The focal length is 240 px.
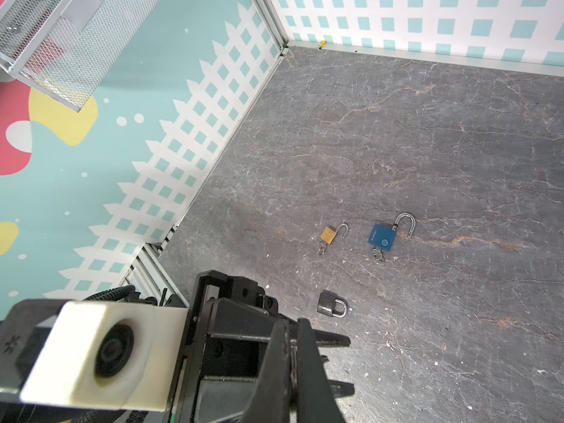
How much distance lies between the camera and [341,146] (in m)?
0.51

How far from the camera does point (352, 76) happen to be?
55.6cm

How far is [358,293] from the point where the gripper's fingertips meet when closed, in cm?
35.1

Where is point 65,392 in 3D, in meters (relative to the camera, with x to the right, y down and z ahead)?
(-0.073, 0.058, 0.087)

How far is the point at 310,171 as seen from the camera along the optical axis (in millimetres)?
532

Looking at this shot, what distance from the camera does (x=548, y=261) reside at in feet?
1.00

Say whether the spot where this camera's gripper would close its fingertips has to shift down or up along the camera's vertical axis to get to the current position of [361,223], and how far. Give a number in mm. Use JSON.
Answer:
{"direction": "up", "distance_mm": 27}

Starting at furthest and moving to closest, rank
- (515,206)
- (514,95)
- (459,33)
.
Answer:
(459,33) > (514,95) > (515,206)

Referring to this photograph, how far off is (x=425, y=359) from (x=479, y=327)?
85 millimetres

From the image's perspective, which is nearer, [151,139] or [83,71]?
[83,71]

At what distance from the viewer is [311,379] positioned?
0.07 metres

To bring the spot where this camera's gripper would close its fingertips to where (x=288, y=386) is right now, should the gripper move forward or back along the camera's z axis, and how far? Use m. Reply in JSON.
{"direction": "back", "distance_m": 0.030}

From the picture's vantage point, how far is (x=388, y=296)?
38.6cm

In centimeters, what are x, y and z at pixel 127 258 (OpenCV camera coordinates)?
(-44.7, 12.7, 71.8)

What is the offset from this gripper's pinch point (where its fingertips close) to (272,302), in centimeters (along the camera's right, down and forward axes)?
(-1.1, 2.3, 10.3)

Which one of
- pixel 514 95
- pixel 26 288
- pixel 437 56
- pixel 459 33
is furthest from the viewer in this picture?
pixel 26 288

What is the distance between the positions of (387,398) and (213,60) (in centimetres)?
78.8

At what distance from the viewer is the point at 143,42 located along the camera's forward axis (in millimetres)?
530

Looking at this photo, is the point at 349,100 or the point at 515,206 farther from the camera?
the point at 349,100

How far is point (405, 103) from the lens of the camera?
0.47m

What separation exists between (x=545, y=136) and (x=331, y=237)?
0.37 m

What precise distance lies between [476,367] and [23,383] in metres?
0.44

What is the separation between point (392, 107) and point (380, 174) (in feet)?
0.48

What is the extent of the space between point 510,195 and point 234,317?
435mm

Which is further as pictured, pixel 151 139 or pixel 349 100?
pixel 151 139

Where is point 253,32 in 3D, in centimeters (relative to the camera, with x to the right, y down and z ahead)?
(-8.2, -49.9, 69.2)

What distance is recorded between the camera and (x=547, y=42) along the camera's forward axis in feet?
1.19
